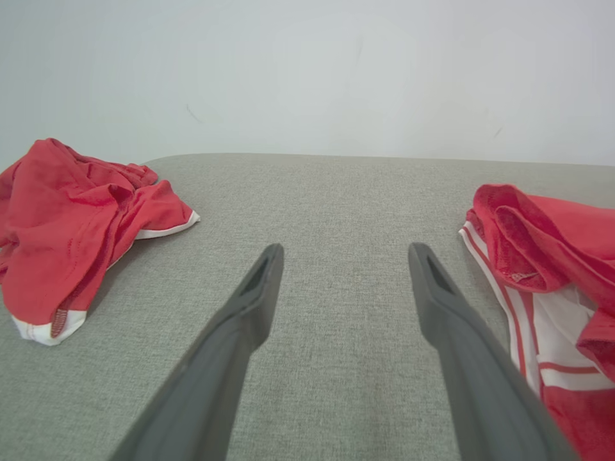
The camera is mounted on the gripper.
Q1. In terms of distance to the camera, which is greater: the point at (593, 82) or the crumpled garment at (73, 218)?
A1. the point at (593, 82)

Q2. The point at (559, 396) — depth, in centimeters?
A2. 14.2 cm

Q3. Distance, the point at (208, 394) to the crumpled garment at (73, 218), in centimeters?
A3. 26.4 cm

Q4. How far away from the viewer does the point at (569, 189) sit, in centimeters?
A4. 32.0 cm

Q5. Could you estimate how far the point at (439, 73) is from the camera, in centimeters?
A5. 51.7 cm

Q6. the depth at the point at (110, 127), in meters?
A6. 0.663 m

